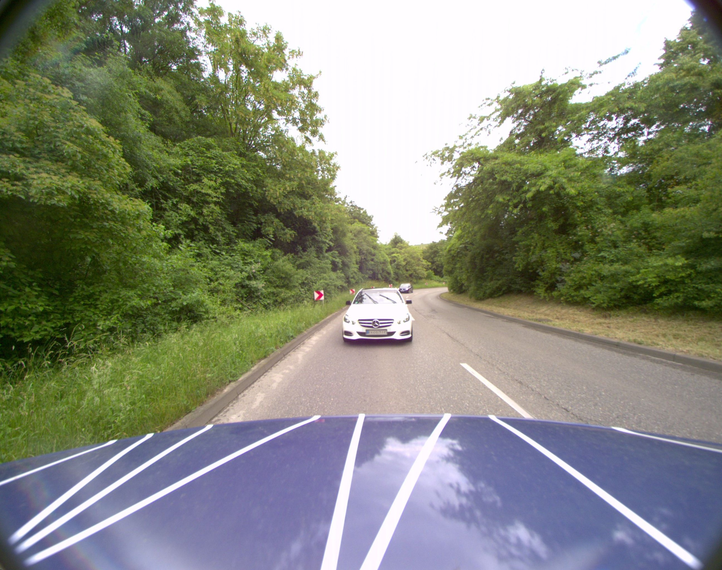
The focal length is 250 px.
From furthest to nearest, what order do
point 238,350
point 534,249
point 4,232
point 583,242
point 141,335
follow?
1. point 534,249
2. point 583,242
3. point 141,335
4. point 238,350
5. point 4,232

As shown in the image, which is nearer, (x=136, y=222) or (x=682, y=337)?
(x=136, y=222)

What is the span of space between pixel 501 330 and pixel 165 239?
9.65m

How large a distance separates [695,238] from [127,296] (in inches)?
459

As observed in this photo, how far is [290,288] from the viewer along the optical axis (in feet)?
40.1

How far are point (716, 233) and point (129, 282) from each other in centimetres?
1290

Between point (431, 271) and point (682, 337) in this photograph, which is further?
point (431, 271)

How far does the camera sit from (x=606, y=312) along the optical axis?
8.30m

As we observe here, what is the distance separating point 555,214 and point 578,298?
3.26 metres

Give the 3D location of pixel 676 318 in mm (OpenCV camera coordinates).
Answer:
(7966, 770, 6435)

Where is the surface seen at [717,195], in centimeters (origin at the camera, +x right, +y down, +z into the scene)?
(715, -186, 511)

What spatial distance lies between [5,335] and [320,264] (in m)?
14.6

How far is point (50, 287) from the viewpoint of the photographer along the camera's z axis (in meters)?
3.72

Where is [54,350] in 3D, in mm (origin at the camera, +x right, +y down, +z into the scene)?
(-4251, 862, 3497)

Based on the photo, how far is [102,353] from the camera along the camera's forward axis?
4.51 m

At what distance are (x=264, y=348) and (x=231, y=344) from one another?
0.73 meters

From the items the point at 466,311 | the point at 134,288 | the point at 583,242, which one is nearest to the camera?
the point at 134,288

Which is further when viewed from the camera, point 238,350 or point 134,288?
point 134,288

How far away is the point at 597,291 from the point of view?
8508 mm

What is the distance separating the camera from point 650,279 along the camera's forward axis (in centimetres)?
663

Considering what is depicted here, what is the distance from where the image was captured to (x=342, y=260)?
25.1m

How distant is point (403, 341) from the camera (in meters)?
6.25

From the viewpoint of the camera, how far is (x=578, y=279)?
9.21 m
